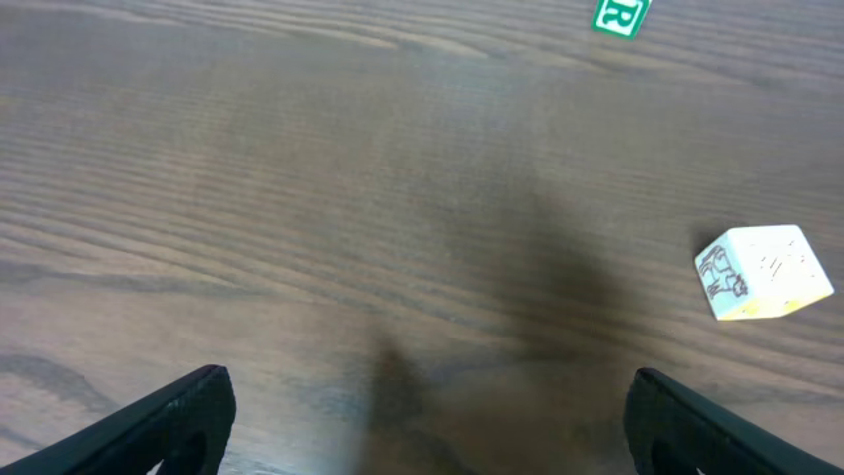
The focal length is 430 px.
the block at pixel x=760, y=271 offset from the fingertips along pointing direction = 7.4 cm
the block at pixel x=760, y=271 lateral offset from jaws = Right 13.3 cm
